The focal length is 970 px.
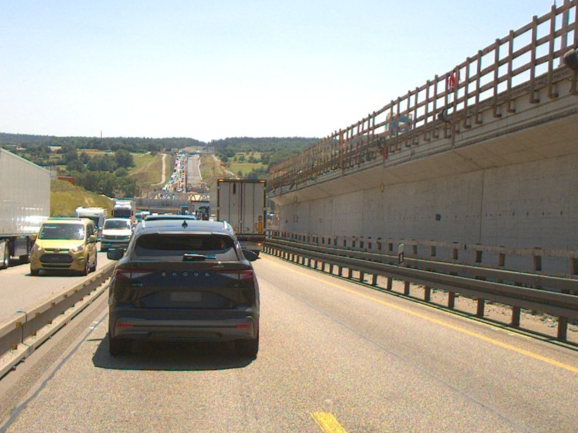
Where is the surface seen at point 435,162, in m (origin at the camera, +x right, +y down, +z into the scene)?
(4.98, -1.78, 33.60)

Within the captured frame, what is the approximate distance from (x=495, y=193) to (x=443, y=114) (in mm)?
2890

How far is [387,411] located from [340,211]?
4938cm

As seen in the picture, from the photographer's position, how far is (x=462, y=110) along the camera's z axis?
2968 cm

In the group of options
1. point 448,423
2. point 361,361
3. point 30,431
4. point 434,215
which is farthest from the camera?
point 434,215

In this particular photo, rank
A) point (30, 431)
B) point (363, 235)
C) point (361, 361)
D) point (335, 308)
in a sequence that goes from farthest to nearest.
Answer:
point (363, 235) > point (335, 308) > point (361, 361) > point (30, 431)

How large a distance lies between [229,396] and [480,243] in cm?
2289

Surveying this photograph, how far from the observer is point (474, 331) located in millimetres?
15444

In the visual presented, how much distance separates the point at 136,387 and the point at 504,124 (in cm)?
1857

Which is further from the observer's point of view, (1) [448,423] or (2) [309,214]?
(2) [309,214]

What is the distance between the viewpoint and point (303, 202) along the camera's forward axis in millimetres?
74327

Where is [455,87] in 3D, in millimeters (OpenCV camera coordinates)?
(5038, -3748, 30064)

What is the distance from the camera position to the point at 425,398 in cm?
906

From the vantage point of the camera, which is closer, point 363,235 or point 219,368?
point 219,368

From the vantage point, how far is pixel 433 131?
32.2 meters

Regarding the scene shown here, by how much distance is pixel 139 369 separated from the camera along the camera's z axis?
10276 millimetres

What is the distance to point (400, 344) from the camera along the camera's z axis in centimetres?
1314

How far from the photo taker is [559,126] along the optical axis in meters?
22.8

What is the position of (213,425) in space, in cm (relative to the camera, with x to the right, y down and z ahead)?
(-59, 155, 749)

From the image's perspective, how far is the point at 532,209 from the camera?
26.5 m

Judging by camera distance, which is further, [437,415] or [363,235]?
[363,235]

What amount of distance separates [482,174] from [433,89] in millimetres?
3265

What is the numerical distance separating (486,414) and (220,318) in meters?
3.35
